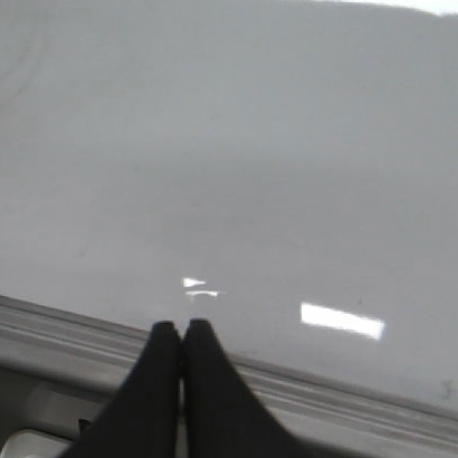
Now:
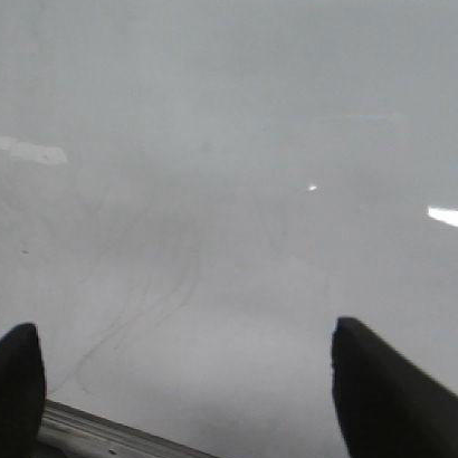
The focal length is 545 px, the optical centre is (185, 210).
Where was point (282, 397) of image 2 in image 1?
[146, 215]
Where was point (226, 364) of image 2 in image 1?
[73, 176]
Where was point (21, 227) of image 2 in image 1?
out of view
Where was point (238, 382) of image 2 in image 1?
[88, 200]
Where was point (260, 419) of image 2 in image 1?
[116, 250]
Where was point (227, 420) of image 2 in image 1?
[69, 256]
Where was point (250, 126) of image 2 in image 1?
out of view
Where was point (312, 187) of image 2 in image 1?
out of view
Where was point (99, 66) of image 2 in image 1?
out of view
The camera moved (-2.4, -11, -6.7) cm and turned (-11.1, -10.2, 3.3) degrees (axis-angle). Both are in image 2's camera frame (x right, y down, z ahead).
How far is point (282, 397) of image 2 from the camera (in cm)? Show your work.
Match in image 1: (146, 215)
Lens distortion: small
Without the rotation = (146, 215) rotated by (11.1, 10.2, -3.3) degrees = (241, 107)
Disparity in y = 107 - 397 = -290 px
Pixels from centre = 107 - 210 = -103 px
Depth = (focal length * move down - pixels from centre * move ahead) / disparity = (545 * (-11) - (-103) * (-6.7)) / (-290) = (-5995 - 690.1) / (-290) = -6685.1 / (-290) = 23.1 cm
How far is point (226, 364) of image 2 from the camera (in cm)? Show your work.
Match in image 1: (73, 176)
Lens distortion: small
Without the rotation = (73, 176) rotated by (11.1, 10.2, -3.3) degrees = (165, 73)
Disparity in y = 73 - 364 = -291 px
Pixels from centre = 73 - 210 = -137 px
Depth = (focal length * move down - pixels from centre * move ahead) / disparity = (545 * (-11) - (-137) * (-6.7)) / (-291) = (-5995 - 917.9) / (-291) = -6912.9 / (-291) = 23.8 cm
